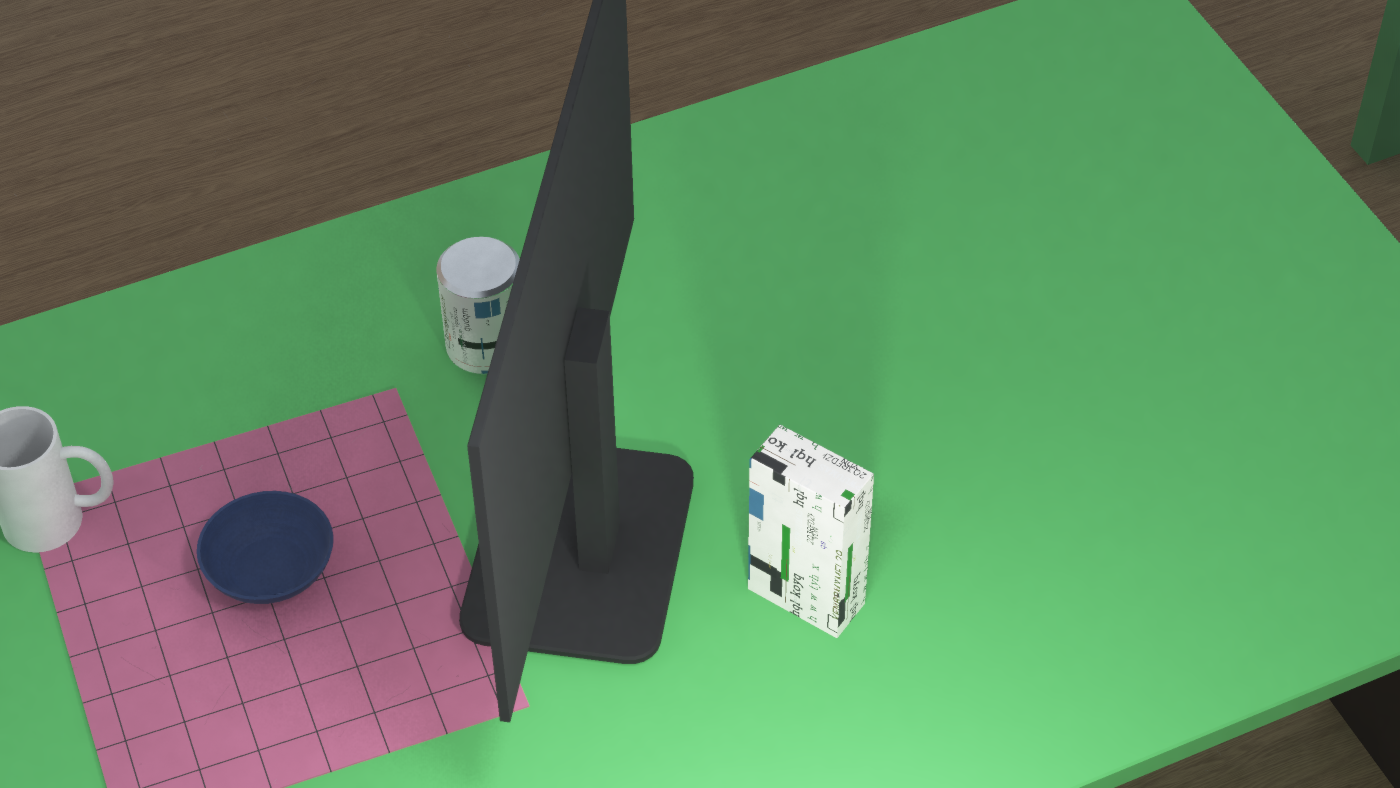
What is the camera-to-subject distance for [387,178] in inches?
147.06

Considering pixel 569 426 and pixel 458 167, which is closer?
pixel 569 426

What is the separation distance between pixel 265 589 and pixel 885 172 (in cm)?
73.8

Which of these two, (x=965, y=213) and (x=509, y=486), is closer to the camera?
(x=509, y=486)

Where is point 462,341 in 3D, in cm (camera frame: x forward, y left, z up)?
(232.4, 21.2, 4.7)

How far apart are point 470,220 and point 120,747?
2.099 ft

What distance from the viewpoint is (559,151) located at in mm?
1878

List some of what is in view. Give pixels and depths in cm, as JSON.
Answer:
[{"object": "bowl", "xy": [265, 546], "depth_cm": 222.5}, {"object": "can", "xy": [474, 298], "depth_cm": 227.4}]

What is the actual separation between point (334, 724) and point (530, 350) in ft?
1.427

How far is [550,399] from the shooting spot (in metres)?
1.960

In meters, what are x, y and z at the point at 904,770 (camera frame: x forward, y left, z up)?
(2.084, -0.163, -0.301)

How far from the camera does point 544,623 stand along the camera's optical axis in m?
2.164

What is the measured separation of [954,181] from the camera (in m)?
2.511

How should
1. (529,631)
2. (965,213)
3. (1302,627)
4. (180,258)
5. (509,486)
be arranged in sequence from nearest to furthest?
(509,486) < (529,631) < (1302,627) < (965,213) < (180,258)

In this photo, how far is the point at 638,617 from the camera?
2167 mm

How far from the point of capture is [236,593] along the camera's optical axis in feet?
7.162

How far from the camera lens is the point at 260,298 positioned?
2.419 m

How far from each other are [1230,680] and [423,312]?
0.802 meters
